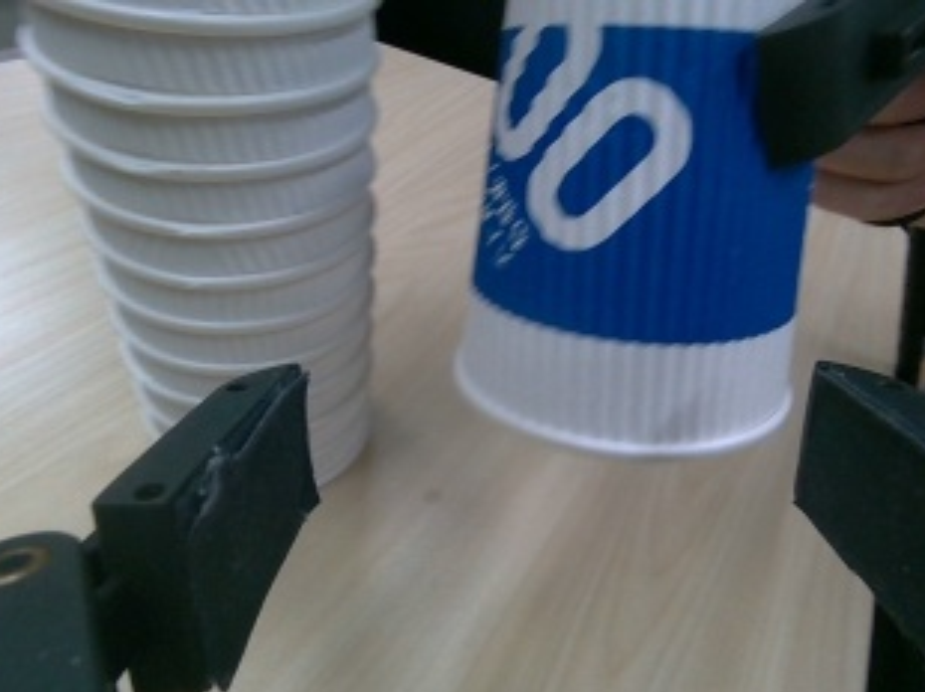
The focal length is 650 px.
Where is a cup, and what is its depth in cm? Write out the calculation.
Position in the image: (625, 350)
Edges: (483, 207), (801, 236)
Size in pixels = √((801 - 483)² + (236 - 207)²) = 319 px
True size ≈ 6.0 cm
Depth = focal length × true size / size in pixels = 650 × 6.0 / 319 = 12.2 cm
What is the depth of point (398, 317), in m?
0.305
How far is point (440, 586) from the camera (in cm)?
20.8
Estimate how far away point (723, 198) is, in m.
0.110
